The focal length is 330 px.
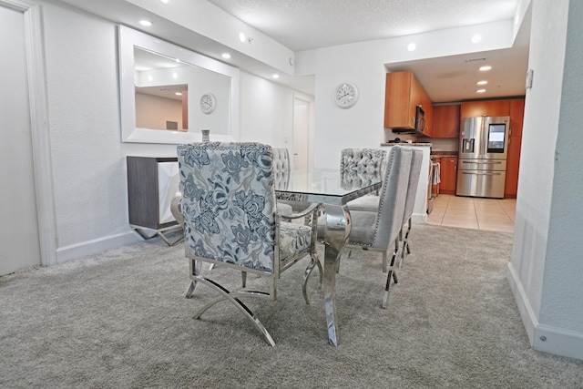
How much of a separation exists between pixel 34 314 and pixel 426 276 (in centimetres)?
249

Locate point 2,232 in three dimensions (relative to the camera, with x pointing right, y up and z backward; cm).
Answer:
(-211, -28, -240)

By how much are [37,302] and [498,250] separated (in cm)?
367

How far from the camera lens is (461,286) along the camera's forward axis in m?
2.27

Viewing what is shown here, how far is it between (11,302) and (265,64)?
3.75 meters

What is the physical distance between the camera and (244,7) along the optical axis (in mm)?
3557

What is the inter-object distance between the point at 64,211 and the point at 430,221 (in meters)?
4.13

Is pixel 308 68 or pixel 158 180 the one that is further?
pixel 308 68

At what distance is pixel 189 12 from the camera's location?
3.19 metres

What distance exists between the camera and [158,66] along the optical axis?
11.3 feet

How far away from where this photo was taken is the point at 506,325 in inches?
68.9

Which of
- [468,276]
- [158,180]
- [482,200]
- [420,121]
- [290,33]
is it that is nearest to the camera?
[468,276]

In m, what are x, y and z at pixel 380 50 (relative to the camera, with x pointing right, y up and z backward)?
(1.22, 1.98, -4.54)

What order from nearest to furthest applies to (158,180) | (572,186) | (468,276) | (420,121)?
(572,186) → (468,276) → (158,180) → (420,121)

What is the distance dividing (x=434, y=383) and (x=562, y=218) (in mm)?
912

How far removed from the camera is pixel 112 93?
303 centimetres

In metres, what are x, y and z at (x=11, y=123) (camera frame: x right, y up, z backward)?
(-2.05, 0.52, -2.41)

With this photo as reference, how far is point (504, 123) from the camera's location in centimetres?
687

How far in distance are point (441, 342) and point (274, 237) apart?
961mm

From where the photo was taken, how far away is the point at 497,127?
6918 millimetres

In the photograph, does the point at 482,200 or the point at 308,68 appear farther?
the point at 482,200

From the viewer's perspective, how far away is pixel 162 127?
354 centimetres

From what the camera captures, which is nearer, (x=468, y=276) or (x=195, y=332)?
(x=195, y=332)
